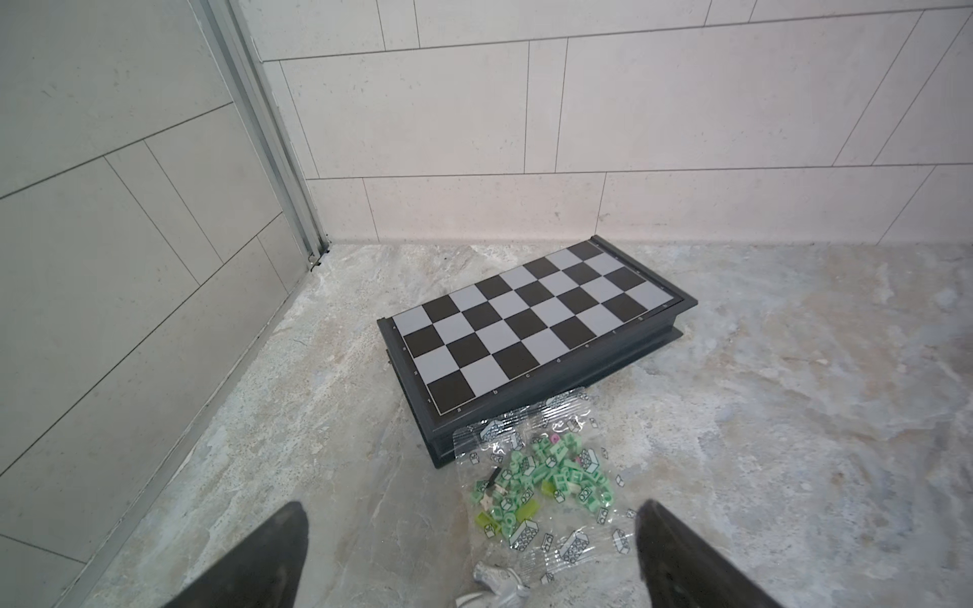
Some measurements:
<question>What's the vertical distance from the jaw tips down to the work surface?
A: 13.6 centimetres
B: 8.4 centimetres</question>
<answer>A: 13.6 centimetres</answer>
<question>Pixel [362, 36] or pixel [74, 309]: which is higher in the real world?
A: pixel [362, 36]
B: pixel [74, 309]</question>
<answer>A: pixel [362, 36]</answer>
